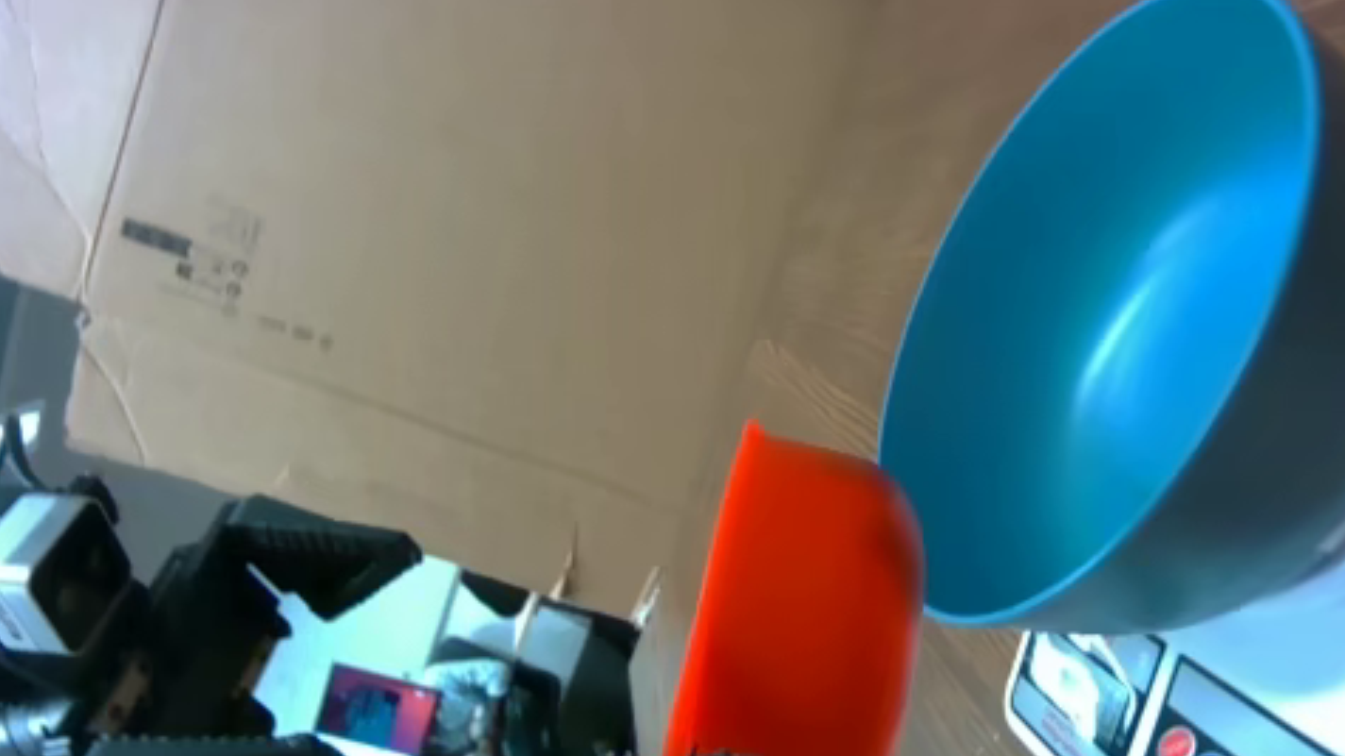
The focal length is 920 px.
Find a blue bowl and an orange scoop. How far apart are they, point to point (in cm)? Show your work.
Blue bowl: at (1185, 329), depth: about 28.3 cm
Orange scoop: at (794, 683), depth: about 12.2 cm
Difference in the image plane: about 15.8 cm
Depth difference = 28.3 - 12.2 = 16.1 cm
Distance = sqrt(difference in the image plane^2 + depth difference^2) = sqrt(15.8^2 + 16.1^2) = 22.6 cm
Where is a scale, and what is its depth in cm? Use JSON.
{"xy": [1258, 740], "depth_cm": 23.3}
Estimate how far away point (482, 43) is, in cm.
93.3
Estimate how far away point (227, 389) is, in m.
1.039
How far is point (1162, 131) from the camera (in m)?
0.265
